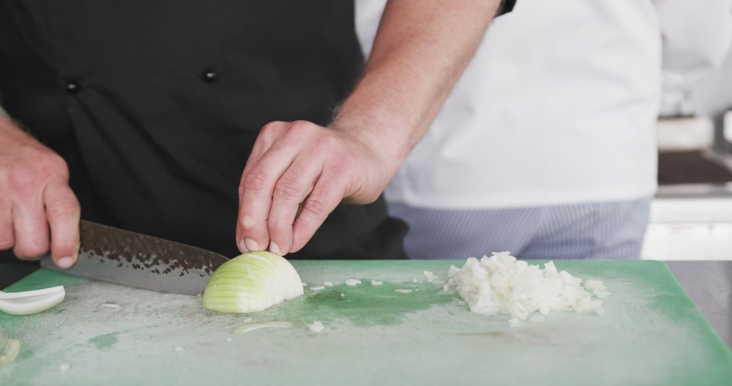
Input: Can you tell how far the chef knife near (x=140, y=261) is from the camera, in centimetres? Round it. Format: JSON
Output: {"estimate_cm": 105}
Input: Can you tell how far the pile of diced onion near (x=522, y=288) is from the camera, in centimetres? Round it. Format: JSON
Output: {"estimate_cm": 93}
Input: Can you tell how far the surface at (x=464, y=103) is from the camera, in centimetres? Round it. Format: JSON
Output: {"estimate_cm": 144}
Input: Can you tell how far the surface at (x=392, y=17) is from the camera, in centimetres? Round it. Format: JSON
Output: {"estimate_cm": 120}
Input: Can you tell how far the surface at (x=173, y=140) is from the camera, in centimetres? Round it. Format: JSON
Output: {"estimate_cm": 118}
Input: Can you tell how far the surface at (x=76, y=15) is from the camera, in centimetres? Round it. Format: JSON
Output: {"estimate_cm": 115}
